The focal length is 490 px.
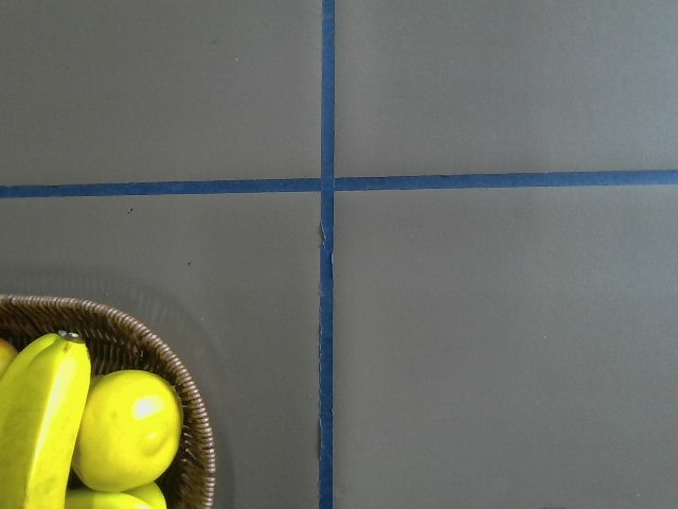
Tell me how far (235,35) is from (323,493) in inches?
14.11

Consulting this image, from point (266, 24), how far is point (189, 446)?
12.76 inches

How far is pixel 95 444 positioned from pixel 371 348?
0.628 feet

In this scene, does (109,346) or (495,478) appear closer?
(495,478)

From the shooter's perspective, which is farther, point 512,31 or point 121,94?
point 121,94

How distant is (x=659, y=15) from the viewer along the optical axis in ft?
1.146

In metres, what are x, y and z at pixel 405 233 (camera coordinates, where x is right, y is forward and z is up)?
(0.048, 0.365, 0.014)

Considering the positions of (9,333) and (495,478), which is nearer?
(495,478)

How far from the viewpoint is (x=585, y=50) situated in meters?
0.355

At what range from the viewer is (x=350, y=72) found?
37.4cm

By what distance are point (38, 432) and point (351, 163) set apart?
0.266 m

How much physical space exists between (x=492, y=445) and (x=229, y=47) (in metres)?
0.362

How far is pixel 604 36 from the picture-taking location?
0.353 m

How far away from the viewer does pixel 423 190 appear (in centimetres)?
36.5

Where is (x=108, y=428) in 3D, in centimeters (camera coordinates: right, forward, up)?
(-14.5, 30.5, -11.0)

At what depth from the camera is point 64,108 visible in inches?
15.82

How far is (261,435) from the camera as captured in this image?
1.219ft

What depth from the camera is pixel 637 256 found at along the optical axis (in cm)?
34.5

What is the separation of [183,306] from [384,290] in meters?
0.157

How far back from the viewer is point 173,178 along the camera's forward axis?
0.388 metres

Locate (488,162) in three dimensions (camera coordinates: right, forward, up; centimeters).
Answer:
(10.9, 36.0, 6.6)
